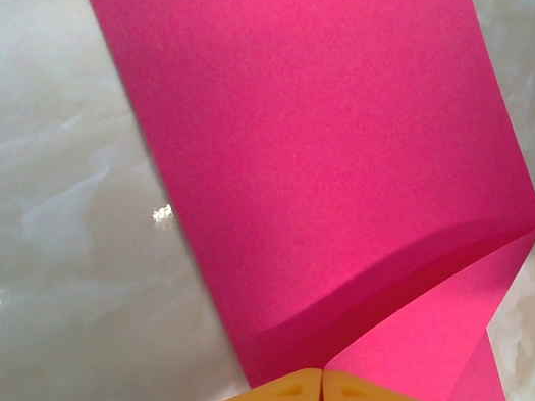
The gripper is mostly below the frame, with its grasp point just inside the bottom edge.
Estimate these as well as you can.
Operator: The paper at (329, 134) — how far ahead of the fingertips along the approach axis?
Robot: 5 cm
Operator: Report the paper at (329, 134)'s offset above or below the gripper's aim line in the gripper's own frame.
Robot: 5 cm up
